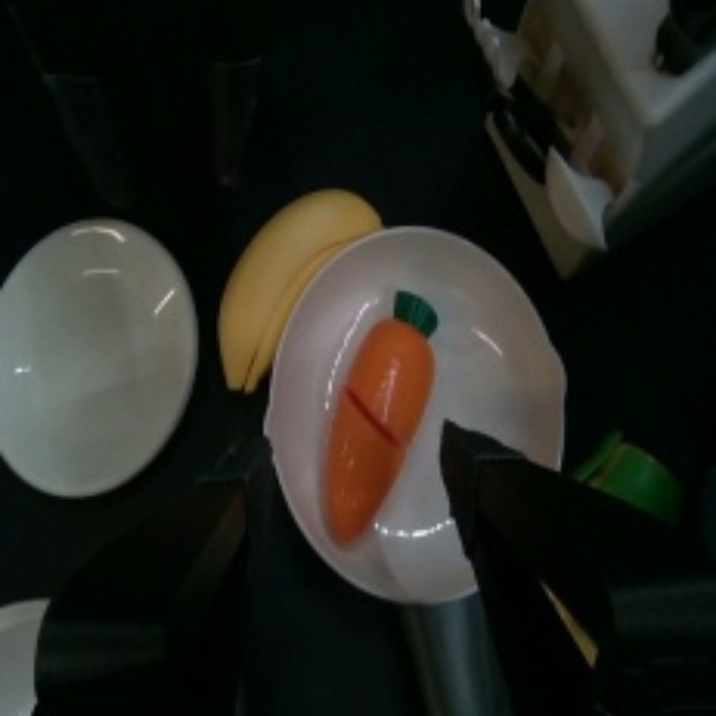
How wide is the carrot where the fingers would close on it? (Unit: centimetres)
3.2
